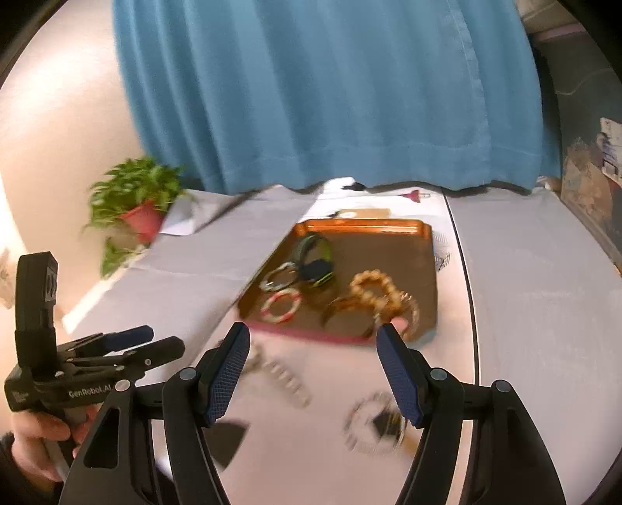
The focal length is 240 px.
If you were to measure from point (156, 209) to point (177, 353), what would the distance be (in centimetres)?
62.8

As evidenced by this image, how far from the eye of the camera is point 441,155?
1.324ft

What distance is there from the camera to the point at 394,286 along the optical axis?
0.287 m

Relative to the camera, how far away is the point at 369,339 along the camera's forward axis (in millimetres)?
218

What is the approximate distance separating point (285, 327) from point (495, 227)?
38.6cm

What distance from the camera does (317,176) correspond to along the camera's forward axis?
23.98 inches

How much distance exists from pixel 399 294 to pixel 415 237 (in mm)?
147

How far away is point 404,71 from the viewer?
1.108ft

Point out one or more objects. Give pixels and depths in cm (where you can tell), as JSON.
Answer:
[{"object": "red-white bracelet", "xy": [281, 305]}, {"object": "black-green watch", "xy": [317, 264], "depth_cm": 32.6}, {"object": "red pot", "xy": [142, 218], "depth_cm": 58.3}, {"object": "orange tray", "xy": [425, 241], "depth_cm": 34.7}, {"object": "blurred bead necklace", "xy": [282, 377]}]

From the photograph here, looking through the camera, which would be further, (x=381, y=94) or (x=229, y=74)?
(x=229, y=74)

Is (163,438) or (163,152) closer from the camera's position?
(163,438)

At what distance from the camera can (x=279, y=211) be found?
1.914ft

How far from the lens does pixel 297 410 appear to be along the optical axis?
0.616ft

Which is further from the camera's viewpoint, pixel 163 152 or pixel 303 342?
pixel 163 152

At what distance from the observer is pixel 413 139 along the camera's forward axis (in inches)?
16.80

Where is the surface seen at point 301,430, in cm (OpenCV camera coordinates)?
(-0.9, 14.6, 17.1)

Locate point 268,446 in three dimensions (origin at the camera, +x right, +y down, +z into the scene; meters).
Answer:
(-0.037, 0.160, 0.161)

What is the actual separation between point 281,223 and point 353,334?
34.5 centimetres
